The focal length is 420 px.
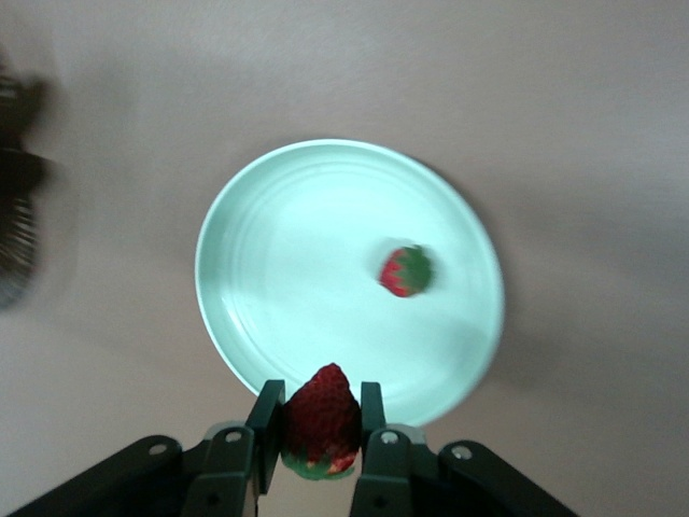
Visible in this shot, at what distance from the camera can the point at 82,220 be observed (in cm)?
32.8

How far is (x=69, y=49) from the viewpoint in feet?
0.94

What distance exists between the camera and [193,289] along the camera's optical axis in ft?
1.05

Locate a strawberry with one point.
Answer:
(322, 416)

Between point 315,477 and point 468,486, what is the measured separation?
5.6 cm

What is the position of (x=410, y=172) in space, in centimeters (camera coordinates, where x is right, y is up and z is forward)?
(3.5, 5.1, 23.4)

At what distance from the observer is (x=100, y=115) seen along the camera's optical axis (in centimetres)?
29.6

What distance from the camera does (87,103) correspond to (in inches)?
11.62

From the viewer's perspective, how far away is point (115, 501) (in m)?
0.09

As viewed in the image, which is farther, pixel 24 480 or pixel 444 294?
pixel 24 480

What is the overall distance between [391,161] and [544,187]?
0.290 feet

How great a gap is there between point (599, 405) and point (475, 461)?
0.21 meters

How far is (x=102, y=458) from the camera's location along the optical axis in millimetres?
414

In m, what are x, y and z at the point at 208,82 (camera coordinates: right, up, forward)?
(-0.090, 0.117, 0.268)

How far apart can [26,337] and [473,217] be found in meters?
0.41

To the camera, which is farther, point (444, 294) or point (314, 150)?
point (444, 294)

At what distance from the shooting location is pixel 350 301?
28.4 centimetres

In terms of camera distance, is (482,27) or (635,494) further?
(635,494)
